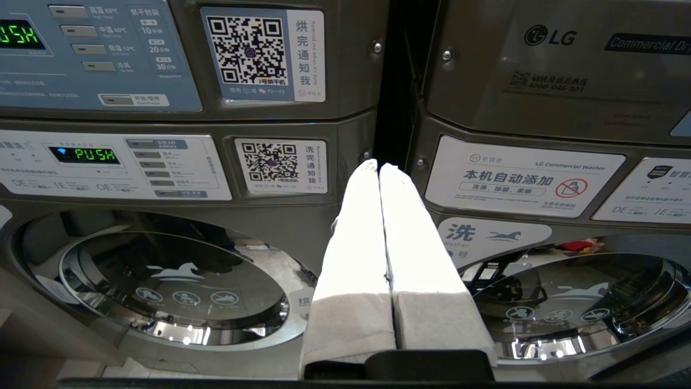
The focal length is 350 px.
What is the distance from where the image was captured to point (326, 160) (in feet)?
1.312

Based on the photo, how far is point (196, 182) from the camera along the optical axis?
41.3 centimetres

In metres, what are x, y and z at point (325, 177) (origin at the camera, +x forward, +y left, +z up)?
(0.419, 0.023, 0.022)

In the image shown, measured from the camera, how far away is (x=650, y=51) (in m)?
0.275

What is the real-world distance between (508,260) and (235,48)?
46.6 centimetres

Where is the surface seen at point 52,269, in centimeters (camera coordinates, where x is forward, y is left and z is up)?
(63.8, 52.7, -13.4)

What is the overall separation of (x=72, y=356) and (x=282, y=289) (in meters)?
0.877

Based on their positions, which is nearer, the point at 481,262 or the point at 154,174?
the point at 154,174

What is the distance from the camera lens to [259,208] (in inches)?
17.98

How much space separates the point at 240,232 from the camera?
494 mm

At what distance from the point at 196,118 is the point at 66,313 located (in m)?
0.758

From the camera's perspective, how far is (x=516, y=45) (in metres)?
0.281

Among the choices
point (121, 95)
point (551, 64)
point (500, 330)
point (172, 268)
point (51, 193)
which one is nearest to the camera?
point (551, 64)

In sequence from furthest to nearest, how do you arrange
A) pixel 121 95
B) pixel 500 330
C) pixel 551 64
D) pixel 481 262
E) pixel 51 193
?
pixel 500 330 > pixel 481 262 > pixel 51 193 > pixel 121 95 > pixel 551 64

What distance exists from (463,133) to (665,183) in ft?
0.763

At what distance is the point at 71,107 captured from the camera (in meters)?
0.338

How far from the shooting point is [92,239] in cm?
56.3

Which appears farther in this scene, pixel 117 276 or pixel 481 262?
pixel 117 276

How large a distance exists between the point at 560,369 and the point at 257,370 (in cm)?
83.1

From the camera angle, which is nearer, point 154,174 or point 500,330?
point 154,174

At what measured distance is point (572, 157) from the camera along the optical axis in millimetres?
363

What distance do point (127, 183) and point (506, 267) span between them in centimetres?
53.7

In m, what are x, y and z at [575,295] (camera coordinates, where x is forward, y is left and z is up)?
(0.627, -0.409, -0.178)
